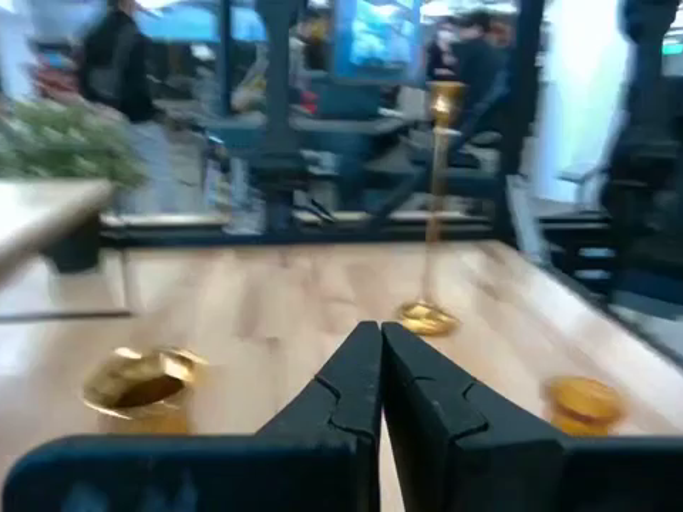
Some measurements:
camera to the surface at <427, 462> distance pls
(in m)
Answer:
0.068m
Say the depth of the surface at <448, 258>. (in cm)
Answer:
68.4cm
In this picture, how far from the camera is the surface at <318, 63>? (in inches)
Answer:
43.1in
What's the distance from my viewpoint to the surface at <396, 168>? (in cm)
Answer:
105.3cm
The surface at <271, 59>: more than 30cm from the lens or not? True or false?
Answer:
true
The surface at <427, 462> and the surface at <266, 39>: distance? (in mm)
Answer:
704mm
